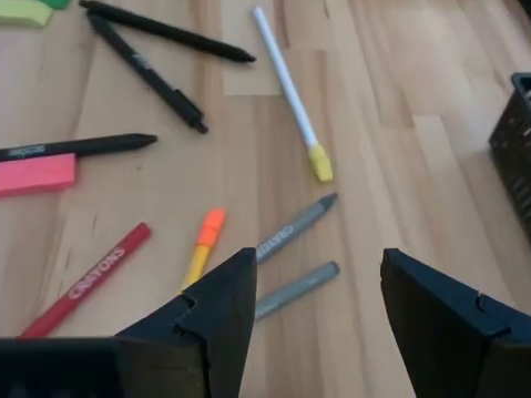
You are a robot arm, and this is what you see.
Query: Would pulling the red crayon at [91, 275] toward the orange crayon at [204, 245] mean dragging it to the right in the image?
Result: Yes.
Query: With image rows numbered from the top starting at zero, is the row number of the orange crayon at [204, 245] smaller than that of the pink eraser at [29, 174]?
Result: No.
Query: To slide the orange crayon at [204, 245] away from the pink eraser at [29, 174], which way should I push it, left or right, from the camera's view?
Result: Right.
